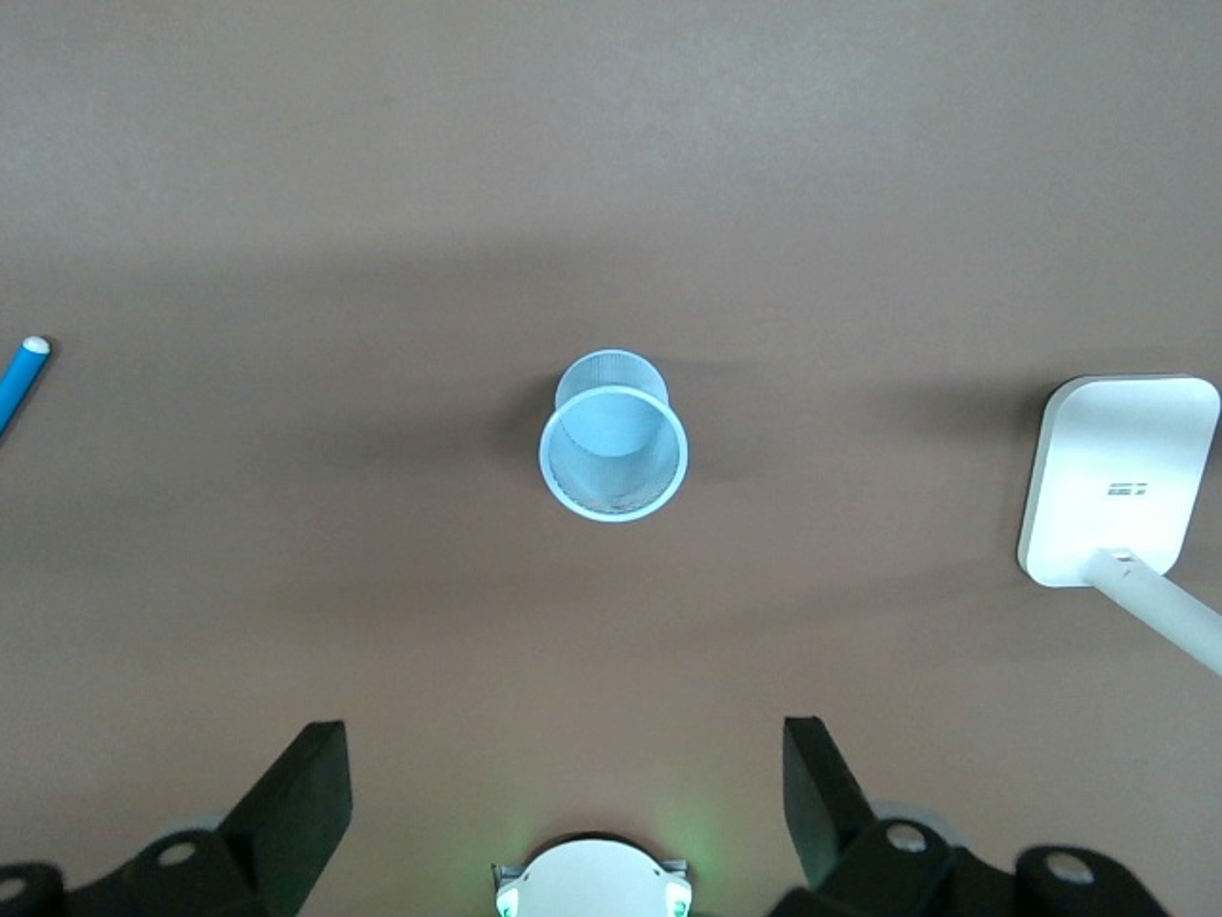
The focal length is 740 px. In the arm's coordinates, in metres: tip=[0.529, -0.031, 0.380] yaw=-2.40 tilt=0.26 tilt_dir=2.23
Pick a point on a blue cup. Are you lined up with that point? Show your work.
Blue cup: at (611, 436)
Spot straight below the gripper: (602, 376)
Gap right in the picture: about 0.004 m
Gap up in the picture: about -0.064 m
Picture right, in the arm's axes = (cos(yaw), sin(yaw)) = (cos(-2.40), sin(-2.40)) = (-0.737, -0.675)
Picture up, in the arm's axes = (-sin(yaw), cos(yaw)) = (0.675, -0.737)
Move = gap right * picture right + gap up * picture up = 0.004 * (-0.737, -0.675) + (-0.064) * (0.675, -0.737) = (-0.046, 0.044) m
Goal = tip + move = (0.529, -0.031) + (-0.046, 0.044) = (0.483, 0.013) m
Length of the move = sqrt((-0.046)^2 + 0.044^2) = 0.064 m
Lined up (within 0.02 m)? 0.064 >= 0.02, so no
